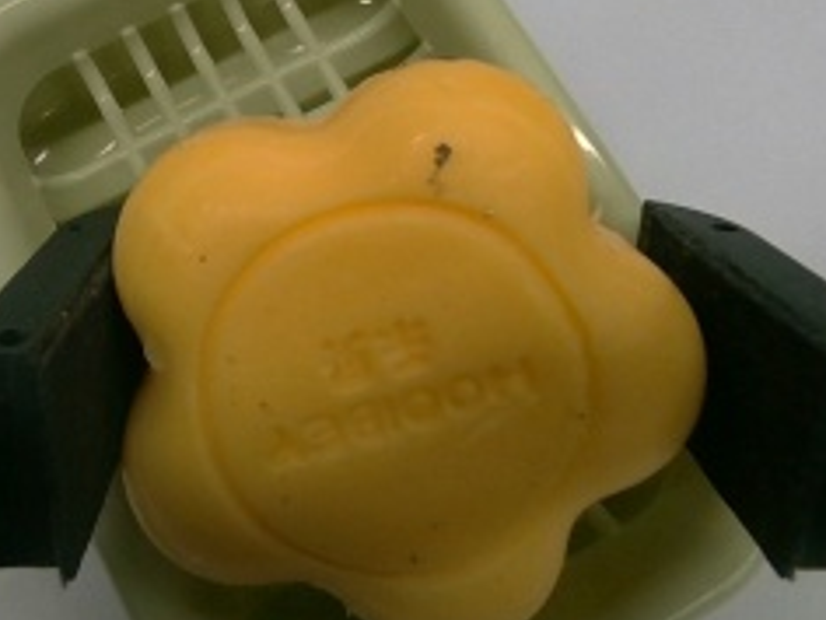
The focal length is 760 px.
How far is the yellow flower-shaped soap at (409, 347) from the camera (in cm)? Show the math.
Physical size ≈ 5.4 cm
Edges: (151, 357), (697, 337)
Apparent size = sqrt((697 - 151)^2 + (357 - 337)^2) = 546 px
Depth = focal length * physical size / apparent size = 760 * 5.4 / 546 = 7.5 cm
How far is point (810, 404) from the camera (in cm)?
6.6
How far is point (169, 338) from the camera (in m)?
0.072
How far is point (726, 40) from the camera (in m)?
0.144
